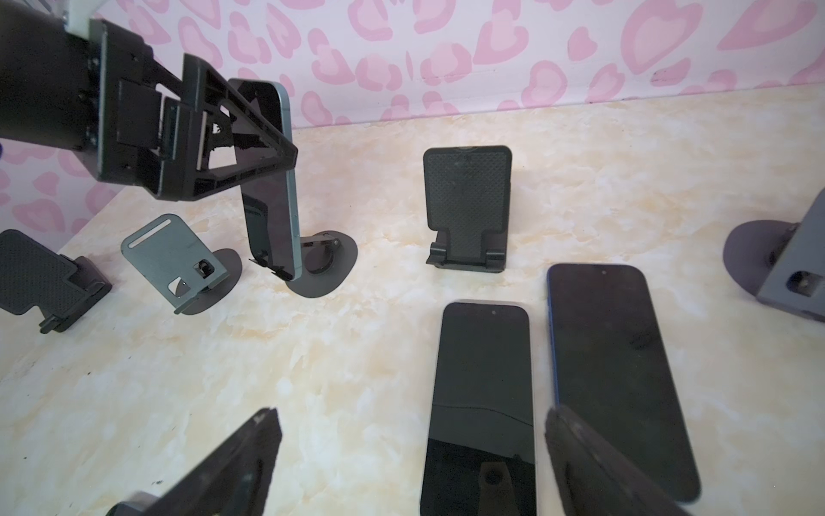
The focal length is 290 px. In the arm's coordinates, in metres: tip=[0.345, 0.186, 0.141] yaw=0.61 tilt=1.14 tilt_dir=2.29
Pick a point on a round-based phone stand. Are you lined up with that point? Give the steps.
Round-based phone stand: at (323, 268)
Where the gripper would land, going straight down: (451, 462)
Offset right in the picture ~ -0.122 m
Offset up in the picture ~ 0.169 m
Picture right, in the arm's axes = (cos(yaw), sin(yaw)) = (cos(0.61), sin(0.61)) = (0.820, 0.573)
Picture up, in the arm's axes = (-sin(yaw), cos(yaw)) = (-0.573, 0.820)
Move = offset right * picture right + offset up * picture up = -0.122 * (0.820, 0.573) + 0.169 * (-0.573, 0.820) = (-0.197, 0.069) m
Goal = tip + move = (0.345, 0.186) + (-0.197, 0.069) = (0.148, 0.255) m
Distance to move = sqrt((-0.197)**2 + 0.069**2) = 0.209 m
Lined up (within 0.02 m)? 0.209 >= 0.02, so no
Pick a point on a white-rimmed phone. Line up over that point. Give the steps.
White-rimmed phone: at (484, 357)
Where the gripper would land, going straight down: (451, 462)
Offset right in the picture ~ 0.032 m
Offset up in the picture ~ 0.062 m
Picture right, in the arm's axes = (cos(yaw), sin(yaw)) = (cos(0.61), sin(0.61)) = (0.820, 0.573)
Picture up, in the arm's axes = (-sin(yaw), cos(yaw)) = (-0.573, 0.820)
Move = offset right * picture right + offset up * picture up = 0.032 * (0.820, 0.573) + 0.062 * (-0.573, 0.820) = (-0.009, 0.069) m
Goal = tip + move = (0.345, 0.186) + (-0.009, 0.069) = (0.336, 0.255) m
Distance to move = sqrt((-0.009)**2 + 0.069**2) = 0.070 m
Lined up already (within 0.02 m)? 0.070 >= 0.02, so no
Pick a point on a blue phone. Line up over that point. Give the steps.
Blue phone: at (615, 357)
Where the gripper would land, going straight down: (451, 462)
Offset right in the picture ~ 0.121 m
Offset up in the picture ~ 0.053 m
Picture right, in the arm's axes = (cos(yaw), sin(yaw)) = (cos(0.61), sin(0.61)) = (0.820, 0.573)
Picture up, in the arm's axes = (-sin(yaw), cos(yaw)) = (-0.573, 0.820)
Move = offset right * picture right + offset up * picture up = 0.121 * (0.820, 0.573) + 0.053 * (-0.573, 0.820) = (0.069, 0.113) m
Goal = tip + move = (0.345, 0.186) + (0.069, 0.113) = (0.414, 0.299) m
Distance to move = sqrt(0.069**2 + 0.113**2) = 0.132 m
Lined up already (within 0.02 m)? 0.132 >= 0.02, so no
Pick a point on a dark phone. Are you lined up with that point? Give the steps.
Dark phone: at (272, 187)
Where the gripper would land, going straight down: (451, 462)
Offset right in the picture ~ -0.114 m
Offset up in the picture ~ 0.166 m
Picture right, in the arm's axes = (cos(yaw), sin(yaw)) = (cos(0.61), sin(0.61)) = (0.820, 0.573)
Picture up, in the arm's axes = (-sin(yaw), cos(yaw)) = (-0.573, 0.820)
Move = offset right * picture right + offset up * picture up = -0.114 * (0.820, 0.573) + 0.166 * (-0.573, 0.820) = (-0.189, 0.071) m
Goal = tip + move = (0.345, 0.186) + (-0.189, 0.071) = (0.156, 0.257) m
Distance to move = sqrt((-0.189)**2 + 0.071**2) = 0.202 m
Lined up (within 0.02 m)? 0.202 >= 0.02, so no
